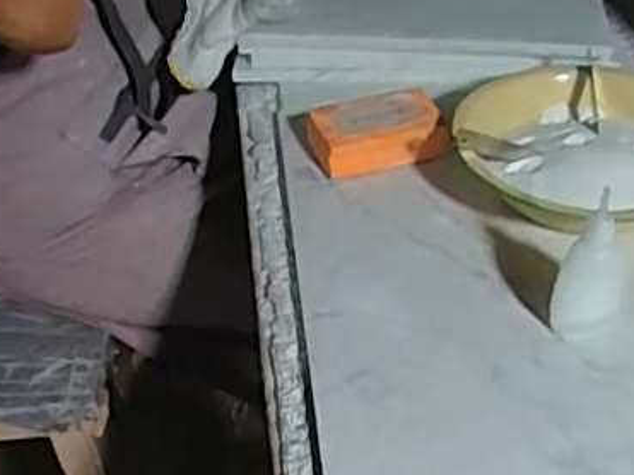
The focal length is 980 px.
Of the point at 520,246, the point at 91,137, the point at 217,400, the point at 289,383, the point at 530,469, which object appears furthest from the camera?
the point at 217,400

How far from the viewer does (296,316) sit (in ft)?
1.99

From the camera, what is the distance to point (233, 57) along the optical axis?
0.82m

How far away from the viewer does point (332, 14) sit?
83.9 cm

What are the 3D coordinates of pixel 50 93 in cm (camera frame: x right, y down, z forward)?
(-20.7, -11.2, 76.8)

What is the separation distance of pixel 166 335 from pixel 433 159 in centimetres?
29.5

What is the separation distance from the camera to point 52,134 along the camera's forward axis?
31.02 inches

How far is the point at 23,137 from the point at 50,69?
0.06 metres

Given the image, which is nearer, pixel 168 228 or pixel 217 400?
pixel 168 228

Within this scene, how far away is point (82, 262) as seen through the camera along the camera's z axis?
0.80 meters

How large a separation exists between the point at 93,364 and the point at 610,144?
1.443 ft

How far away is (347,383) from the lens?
1.800 feet

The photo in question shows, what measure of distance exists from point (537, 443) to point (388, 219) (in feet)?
0.68

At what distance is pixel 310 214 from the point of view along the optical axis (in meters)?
0.68

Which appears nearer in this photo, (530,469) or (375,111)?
(530,469)

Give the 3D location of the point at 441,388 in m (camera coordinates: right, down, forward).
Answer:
(0.069, 0.083, 0.541)

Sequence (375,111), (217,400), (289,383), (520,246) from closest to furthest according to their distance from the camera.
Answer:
(289,383)
(520,246)
(375,111)
(217,400)

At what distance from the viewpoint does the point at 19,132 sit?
761 millimetres

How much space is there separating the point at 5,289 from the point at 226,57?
27.7 cm

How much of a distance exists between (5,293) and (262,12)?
33.2 cm

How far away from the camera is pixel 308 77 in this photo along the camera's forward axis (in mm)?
803

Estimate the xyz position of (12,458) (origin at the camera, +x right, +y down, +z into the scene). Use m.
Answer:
(-0.382, 0.278, 1.256)

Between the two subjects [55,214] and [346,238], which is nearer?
[346,238]
